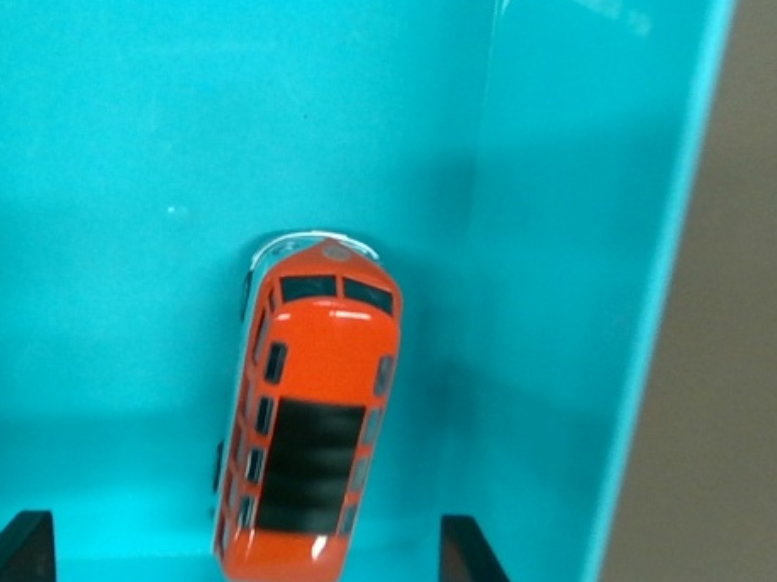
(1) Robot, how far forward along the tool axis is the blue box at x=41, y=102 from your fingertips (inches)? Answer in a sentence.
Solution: The approach depth from the fingertips to the blue box at x=41, y=102 is about 2.4 in.
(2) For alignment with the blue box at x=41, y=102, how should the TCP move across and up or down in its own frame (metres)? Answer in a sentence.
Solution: The in-plane displacement from the gripper axis to the blue box at x=41, y=102 amounts to 0.071 m to the left and 0.114 m up.
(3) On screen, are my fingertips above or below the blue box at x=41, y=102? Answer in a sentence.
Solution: The fingertips appear below the blue box at x=41, y=102 in the picture.
